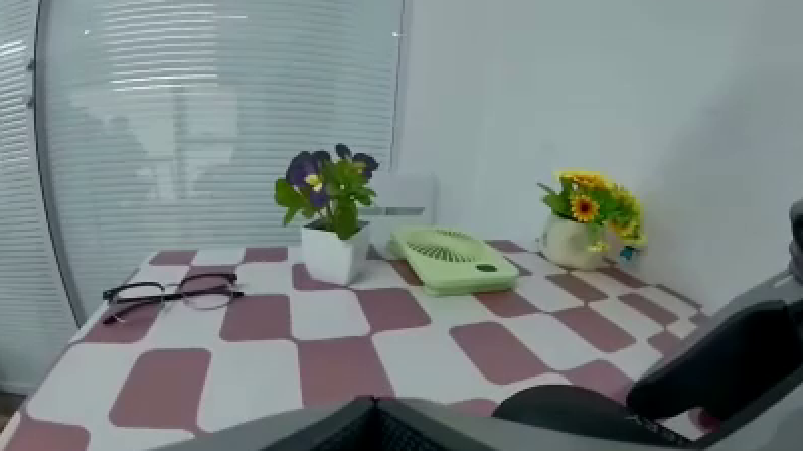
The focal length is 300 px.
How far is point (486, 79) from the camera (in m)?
0.831
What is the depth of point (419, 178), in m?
0.880
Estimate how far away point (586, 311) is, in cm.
31.5
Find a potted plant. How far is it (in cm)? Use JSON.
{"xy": [323, 190], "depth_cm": 29.9}
